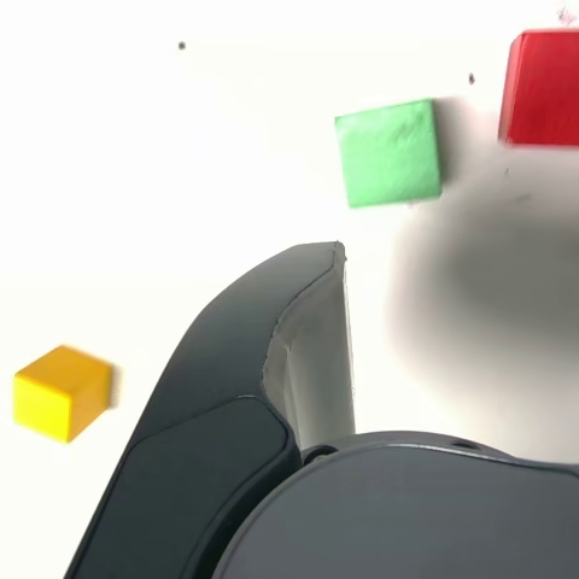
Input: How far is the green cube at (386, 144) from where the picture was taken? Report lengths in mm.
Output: 191 millimetres.
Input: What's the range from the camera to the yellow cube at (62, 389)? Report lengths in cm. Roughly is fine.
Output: 29 centimetres.
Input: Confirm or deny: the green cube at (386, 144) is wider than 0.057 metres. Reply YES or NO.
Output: NO.
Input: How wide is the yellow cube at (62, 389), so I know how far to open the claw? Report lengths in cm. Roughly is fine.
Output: 6 centimetres.
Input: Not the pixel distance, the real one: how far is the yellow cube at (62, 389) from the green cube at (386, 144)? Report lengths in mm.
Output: 244 millimetres.
